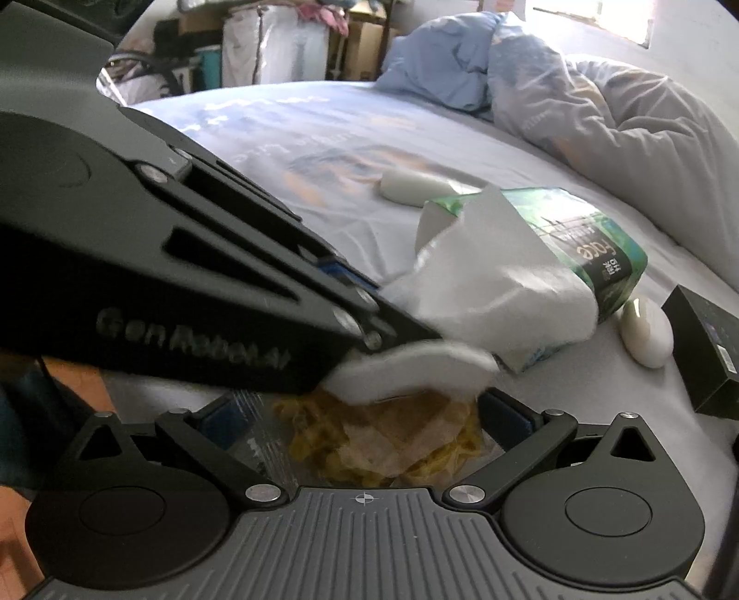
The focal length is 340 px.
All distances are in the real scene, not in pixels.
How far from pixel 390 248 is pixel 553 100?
22.90 inches

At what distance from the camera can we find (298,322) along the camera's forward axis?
2.57 inches

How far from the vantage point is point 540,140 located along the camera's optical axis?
1.784 ft

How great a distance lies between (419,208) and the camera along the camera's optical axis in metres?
0.276

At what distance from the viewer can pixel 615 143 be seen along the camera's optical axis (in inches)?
16.38

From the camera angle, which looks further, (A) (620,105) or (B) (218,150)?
(A) (620,105)

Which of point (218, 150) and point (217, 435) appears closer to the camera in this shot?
point (217, 435)

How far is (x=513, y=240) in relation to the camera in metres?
0.119

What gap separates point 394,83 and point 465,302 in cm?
97.1

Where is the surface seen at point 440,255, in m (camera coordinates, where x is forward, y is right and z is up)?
(0.121, 0.027, 0.019)

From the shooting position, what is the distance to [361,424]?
106mm

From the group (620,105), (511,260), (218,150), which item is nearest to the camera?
(511,260)

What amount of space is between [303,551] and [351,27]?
5.517ft

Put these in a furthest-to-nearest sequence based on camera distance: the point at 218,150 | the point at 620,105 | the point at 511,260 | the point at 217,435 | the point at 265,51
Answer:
the point at 265,51, the point at 620,105, the point at 218,150, the point at 511,260, the point at 217,435

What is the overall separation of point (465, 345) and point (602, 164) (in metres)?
0.562

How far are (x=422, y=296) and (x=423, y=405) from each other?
0.120 ft

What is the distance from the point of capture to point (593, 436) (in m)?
0.081

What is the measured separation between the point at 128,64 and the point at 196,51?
35.8 cm

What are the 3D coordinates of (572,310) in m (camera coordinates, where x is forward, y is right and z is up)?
(0.106, 0.073, 0.000)

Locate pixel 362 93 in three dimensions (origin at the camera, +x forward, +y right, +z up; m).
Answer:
(0.787, -0.001, 0.566)

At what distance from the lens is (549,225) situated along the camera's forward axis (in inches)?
6.81

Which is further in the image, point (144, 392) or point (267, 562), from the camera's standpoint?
point (144, 392)

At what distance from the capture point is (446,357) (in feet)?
0.327
